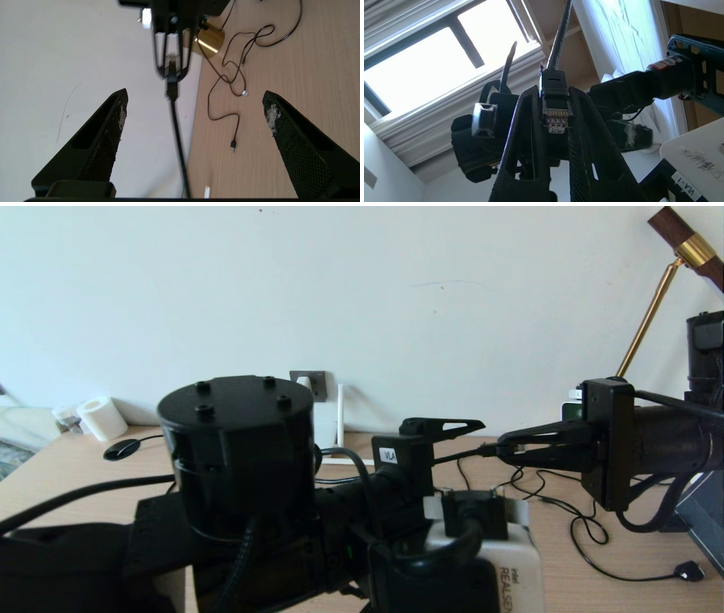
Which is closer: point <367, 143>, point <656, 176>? Point <656, 176>
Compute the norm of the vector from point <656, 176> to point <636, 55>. ~1.53 meters
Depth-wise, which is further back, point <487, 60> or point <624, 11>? Point <487, 60>
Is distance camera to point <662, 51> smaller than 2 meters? Yes
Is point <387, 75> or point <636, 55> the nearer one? Point <636, 55>
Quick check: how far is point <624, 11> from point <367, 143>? ~2.59 meters
